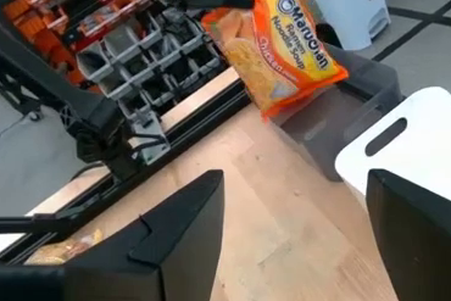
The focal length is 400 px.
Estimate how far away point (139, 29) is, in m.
2.198
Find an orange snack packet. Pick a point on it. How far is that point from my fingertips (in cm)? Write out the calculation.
Where the fingertips would meet: pixel (295, 184), depth ≈ 10.9 cm
Orange snack packet: pixel (263, 35), depth ≈ 45.9 cm
Forward = object depth - fingertip depth = 45.9 - 10.9 = 35.0 cm
Right of the fingertips ≈ -0.2 cm
Down from the fingertips ≈ -11.3 cm
Total distance = sqrt(forward^2 + right^2 + down^2) = sqrt(35.0^2 + (-0.2)^2 + (-11.3)^2) = 36.8 cm
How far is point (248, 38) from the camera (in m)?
0.464
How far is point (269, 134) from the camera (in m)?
0.619
